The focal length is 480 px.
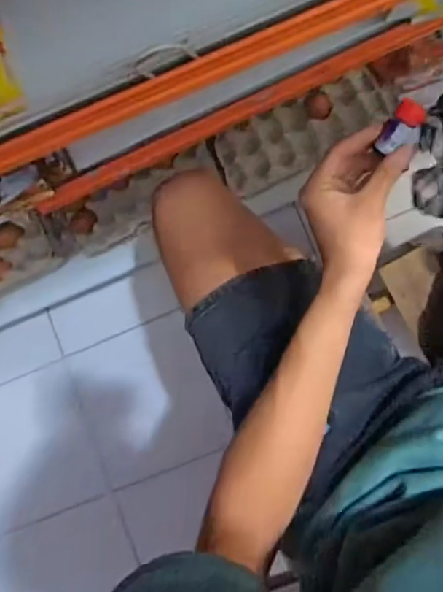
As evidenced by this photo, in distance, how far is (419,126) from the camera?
368mm

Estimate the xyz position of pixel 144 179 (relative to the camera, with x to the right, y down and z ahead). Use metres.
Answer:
(-0.137, -0.220, 0.891)

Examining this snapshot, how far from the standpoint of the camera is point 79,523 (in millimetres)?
1220

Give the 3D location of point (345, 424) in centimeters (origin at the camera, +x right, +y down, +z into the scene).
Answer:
(12.0, 11.4, 47.6)

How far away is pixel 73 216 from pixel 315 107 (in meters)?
0.491

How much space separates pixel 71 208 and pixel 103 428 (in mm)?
495

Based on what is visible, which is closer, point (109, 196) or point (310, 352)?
point (310, 352)

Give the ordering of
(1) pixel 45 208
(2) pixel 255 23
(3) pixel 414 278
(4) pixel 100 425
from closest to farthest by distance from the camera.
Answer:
1. (2) pixel 255 23
2. (3) pixel 414 278
3. (1) pixel 45 208
4. (4) pixel 100 425

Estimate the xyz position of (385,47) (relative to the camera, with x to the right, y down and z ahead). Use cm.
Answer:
(19.3, -29.2, 50.3)

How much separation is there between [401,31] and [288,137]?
32.8 cm

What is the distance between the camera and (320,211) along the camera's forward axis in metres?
0.400

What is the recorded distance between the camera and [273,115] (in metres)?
0.785

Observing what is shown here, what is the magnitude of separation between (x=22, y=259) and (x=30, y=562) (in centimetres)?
71.2

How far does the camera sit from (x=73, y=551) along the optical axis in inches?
48.39

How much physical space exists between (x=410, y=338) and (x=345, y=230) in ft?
0.774

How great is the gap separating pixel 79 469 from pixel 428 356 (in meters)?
0.880

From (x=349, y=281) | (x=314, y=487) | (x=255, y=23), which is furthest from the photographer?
(x=314, y=487)

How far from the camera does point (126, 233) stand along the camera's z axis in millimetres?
929

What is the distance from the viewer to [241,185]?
0.834 m

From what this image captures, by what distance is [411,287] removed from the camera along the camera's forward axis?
54.7 centimetres

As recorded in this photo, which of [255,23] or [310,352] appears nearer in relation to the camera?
[255,23]

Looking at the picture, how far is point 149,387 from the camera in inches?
44.95

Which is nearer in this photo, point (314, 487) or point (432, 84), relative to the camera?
point (314, 487)
